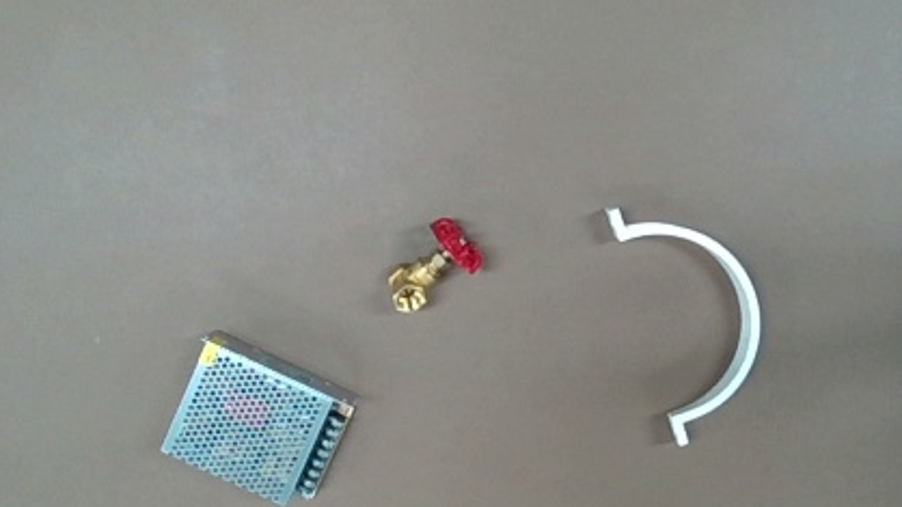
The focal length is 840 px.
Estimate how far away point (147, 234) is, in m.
0.68
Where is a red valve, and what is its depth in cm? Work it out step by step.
Position in the image: (449, 231)
Endpoints: (435, 220), (478, 268)
Size in pixels = √((478 - 435)² + (268 - 220)²) = 64 px
True size ≈ 5.0 cm
Depth = focal length · true size / size in pixels = 840 · 5.0 / 64 = 65.6 cm
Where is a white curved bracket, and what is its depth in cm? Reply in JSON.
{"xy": [626, 231], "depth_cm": 65.2}
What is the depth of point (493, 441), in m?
0.70
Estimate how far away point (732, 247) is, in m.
0.68
